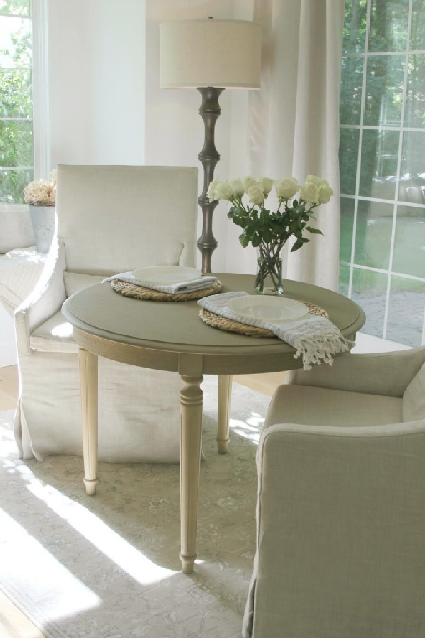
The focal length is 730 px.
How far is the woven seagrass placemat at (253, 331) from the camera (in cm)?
201.0
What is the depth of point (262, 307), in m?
2.139
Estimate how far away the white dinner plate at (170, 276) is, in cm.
249.2
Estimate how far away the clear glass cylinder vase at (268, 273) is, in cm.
229.9
